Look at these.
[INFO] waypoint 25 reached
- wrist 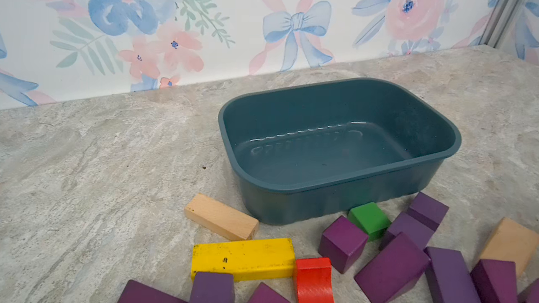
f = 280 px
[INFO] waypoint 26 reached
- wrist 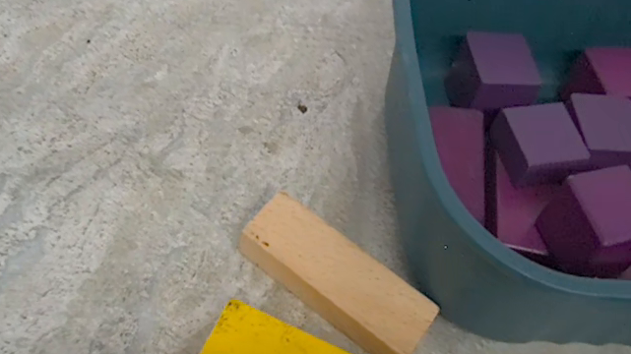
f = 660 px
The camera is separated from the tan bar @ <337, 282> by 24 centimetres.
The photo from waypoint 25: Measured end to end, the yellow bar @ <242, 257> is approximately 9 centimetres.
